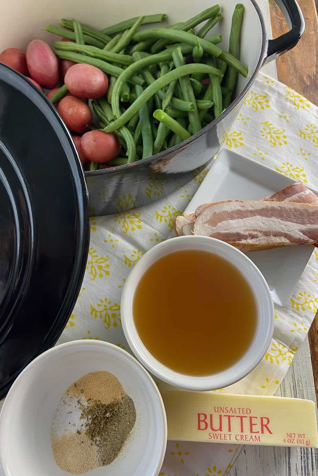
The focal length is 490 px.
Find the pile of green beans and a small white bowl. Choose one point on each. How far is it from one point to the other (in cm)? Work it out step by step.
Pile of green beans: pixel (157, 76), depth ≈ 44.0 cm
Small white bowl: pixel (255, 287), depth ≈ 37.7 cm
Gap across the image ≈ 19.7 cm
Depth gap = 44.0 − 37.7 = 6.3 cm
Distance = √(gap across the image² + depth gap²) = √(19.7² + 6.3²) = 20.7 cm
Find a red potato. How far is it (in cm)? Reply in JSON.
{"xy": [42, 64], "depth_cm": 43.4}
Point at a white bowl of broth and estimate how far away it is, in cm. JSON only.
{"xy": [197, 313], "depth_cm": 38.0}
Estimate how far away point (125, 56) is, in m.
0.439
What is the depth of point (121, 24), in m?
0.459
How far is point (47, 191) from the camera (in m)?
0.310
